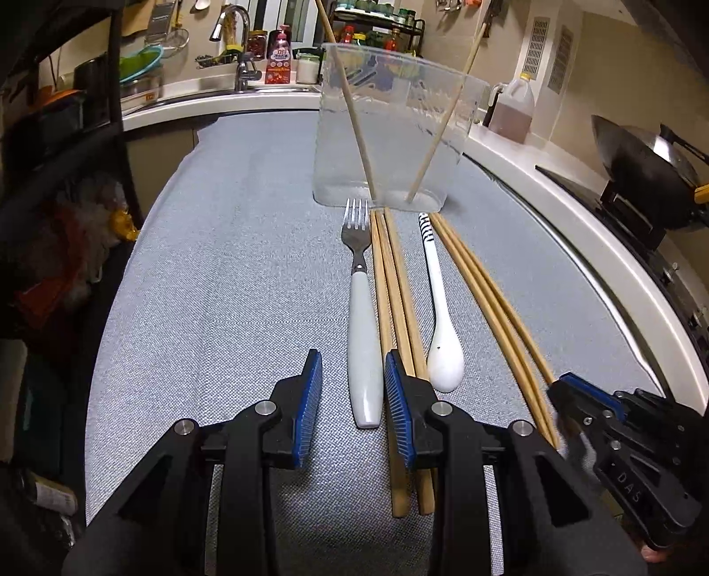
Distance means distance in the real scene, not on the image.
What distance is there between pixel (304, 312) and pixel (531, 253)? It comes to 26 cm.
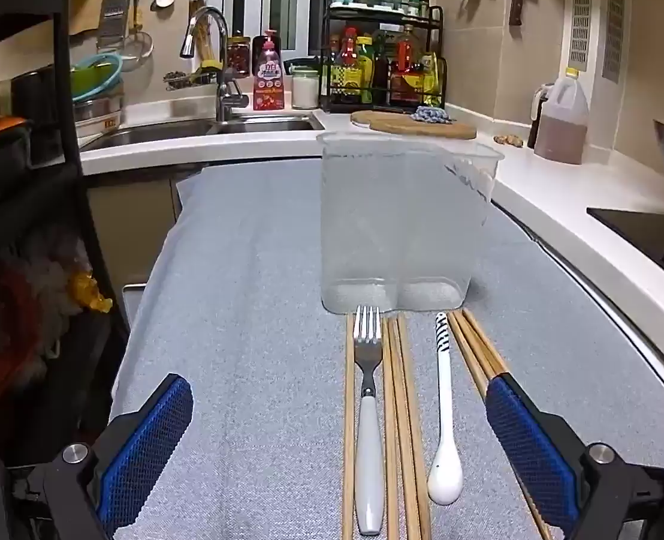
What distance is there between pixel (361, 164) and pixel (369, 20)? It comes to 107 cm.
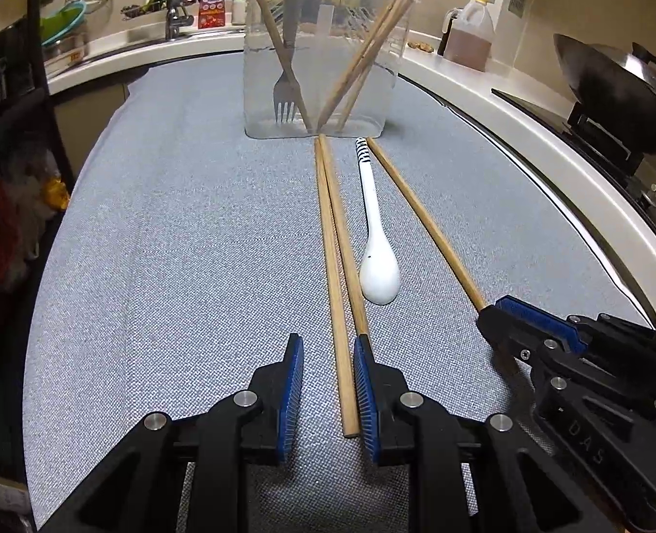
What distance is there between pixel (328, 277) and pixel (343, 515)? It comes to 12 cm.
